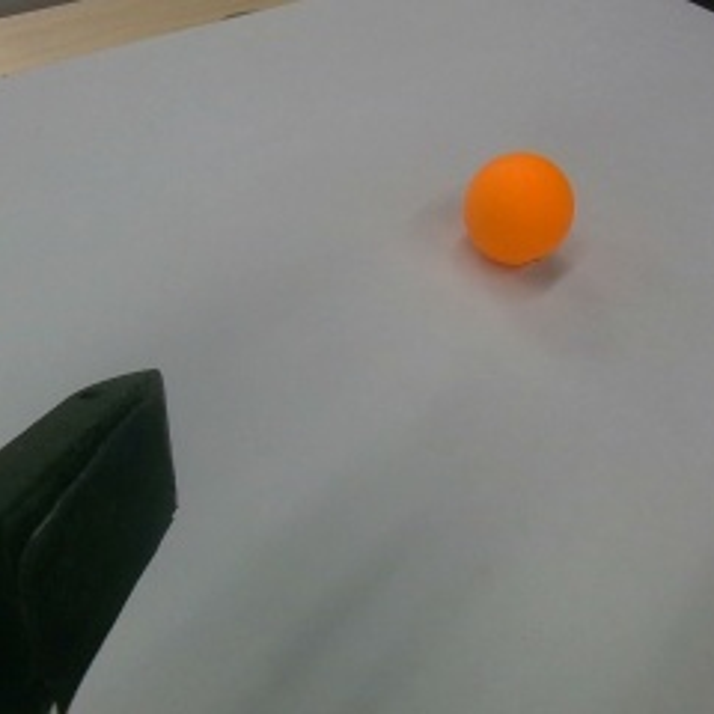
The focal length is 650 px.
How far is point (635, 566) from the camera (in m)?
0.177
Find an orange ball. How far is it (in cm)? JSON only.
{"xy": [519, 200], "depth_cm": 22.2}
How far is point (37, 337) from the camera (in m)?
0.204
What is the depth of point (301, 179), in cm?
26.9
